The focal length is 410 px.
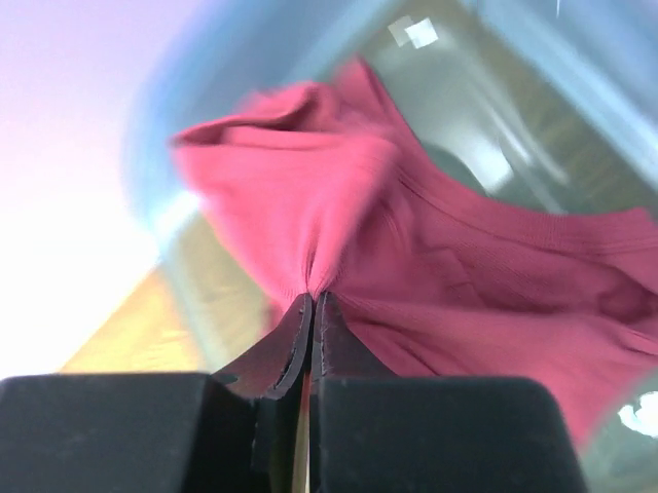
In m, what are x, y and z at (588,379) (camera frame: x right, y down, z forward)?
(0.127, 0.064, 0.198)

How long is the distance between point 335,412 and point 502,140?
0.744 feet

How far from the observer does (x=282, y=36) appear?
23.8 centimetres

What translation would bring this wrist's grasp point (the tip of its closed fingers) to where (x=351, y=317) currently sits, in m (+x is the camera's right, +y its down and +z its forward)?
(0.015, 0.015, 0.056)

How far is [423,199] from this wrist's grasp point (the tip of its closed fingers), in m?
0.11

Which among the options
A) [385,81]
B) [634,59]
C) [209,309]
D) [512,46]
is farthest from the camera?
[209,309]

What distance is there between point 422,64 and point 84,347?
0.38 metres

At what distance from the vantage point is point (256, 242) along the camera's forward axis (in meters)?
0.24

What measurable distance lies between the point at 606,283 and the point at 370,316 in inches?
4.67

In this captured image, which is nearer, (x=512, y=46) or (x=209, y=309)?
(x=512, y=46)

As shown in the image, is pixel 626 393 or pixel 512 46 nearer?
pixel 626 393

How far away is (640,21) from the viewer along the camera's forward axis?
194 mm

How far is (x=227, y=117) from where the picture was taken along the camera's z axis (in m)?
0.25

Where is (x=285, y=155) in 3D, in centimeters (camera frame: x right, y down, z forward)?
(-2.7, -5.5, 23.6)

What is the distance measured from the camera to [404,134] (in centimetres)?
24.0

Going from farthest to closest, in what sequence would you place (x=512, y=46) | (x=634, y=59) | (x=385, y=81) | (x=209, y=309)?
1. (x=209, y=309)
2. (x=385, y=81)
3. (x=512, y=46)
4. (x=634, y=59)

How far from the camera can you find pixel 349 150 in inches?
8.85

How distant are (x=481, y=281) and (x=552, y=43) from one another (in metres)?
0.13

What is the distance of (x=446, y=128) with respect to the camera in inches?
9.29

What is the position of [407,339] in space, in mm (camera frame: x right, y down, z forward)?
(41, 48, 215)

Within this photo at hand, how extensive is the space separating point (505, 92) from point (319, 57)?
115mm

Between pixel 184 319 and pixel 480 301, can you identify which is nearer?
pixel 480 301

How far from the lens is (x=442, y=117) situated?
0.24 meters

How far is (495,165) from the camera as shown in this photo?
22.7cm

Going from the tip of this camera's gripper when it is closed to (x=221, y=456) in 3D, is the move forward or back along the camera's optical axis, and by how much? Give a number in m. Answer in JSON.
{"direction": "back", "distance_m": 0.112}

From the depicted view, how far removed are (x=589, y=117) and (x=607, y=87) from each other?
15 millimetres

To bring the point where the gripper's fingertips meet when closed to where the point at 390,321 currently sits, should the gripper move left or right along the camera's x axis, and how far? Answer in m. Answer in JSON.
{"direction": "right", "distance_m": 0.036}
